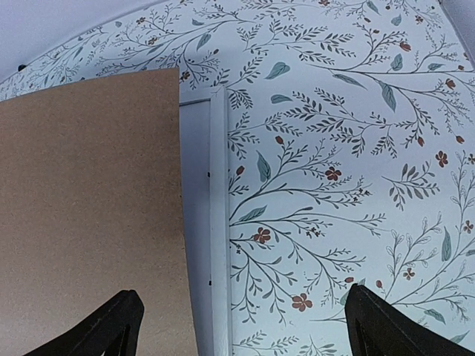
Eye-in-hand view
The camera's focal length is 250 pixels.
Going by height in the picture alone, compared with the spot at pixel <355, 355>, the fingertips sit higher.
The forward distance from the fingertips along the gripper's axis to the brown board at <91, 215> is 3.6 in.
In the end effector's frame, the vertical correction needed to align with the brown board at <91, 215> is 0.8 in down.
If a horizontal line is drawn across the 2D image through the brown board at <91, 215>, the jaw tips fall below it.
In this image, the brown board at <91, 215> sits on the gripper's left.
